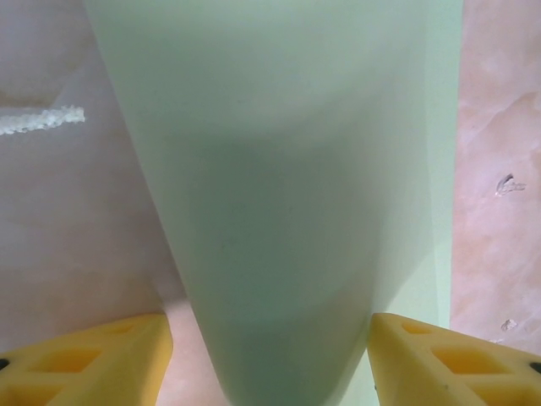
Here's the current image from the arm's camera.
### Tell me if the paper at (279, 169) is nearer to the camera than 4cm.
no

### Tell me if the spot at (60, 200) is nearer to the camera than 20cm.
yes

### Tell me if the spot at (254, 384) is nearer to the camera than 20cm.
yes

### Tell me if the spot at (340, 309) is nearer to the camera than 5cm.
no

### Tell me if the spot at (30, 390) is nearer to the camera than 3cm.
no

